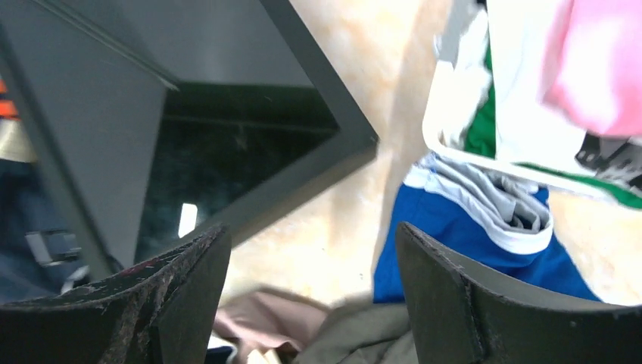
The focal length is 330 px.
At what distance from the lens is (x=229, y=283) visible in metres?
0.330

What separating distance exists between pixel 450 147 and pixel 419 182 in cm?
3.9

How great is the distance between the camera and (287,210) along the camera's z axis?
262 mm

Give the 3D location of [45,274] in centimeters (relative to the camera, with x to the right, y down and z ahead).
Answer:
(-27.5, 9.0, 32.1)

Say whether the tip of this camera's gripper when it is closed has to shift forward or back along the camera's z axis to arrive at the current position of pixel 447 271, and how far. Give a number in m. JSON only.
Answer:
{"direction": "back", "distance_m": 0.059}

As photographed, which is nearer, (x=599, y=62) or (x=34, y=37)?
(x=599, y=62)

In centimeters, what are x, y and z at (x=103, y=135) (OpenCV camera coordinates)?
(-17.6, -3.9, 26.1)

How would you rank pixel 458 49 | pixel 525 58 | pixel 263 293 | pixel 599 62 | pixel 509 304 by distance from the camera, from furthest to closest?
pixel 263 293, pixel 458 49, pixel 525 58, pixel 599 62, pixel 509 304

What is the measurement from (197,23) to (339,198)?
7.63 inches

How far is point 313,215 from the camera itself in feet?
1.061

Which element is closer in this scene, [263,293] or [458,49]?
[458,49]

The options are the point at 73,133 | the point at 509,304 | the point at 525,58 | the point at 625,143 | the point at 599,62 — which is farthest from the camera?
the point at 73,133

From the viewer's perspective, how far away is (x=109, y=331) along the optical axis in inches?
2.44

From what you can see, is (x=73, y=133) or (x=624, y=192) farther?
(x=73, y=133)

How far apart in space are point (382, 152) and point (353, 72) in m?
0.086

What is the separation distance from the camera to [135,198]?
252 millimetres

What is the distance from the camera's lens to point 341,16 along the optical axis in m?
0.336

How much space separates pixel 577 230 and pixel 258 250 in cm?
29.5

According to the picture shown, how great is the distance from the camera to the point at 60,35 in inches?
10.82

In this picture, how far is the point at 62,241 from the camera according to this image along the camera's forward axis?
0.255 meters

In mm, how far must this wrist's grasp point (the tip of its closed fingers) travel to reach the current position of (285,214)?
122

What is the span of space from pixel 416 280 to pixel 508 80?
0.169 meters

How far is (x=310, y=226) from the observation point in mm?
323

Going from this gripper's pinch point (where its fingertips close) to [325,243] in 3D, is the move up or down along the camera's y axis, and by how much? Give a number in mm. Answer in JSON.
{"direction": "down", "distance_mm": 37}

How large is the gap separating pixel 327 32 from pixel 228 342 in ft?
1.055

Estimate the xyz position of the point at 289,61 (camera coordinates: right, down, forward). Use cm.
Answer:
(-2.4, -9.1, 24.2)

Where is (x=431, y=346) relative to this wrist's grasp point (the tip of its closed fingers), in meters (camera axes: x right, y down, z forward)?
(0.038, 0.031, -0.047)
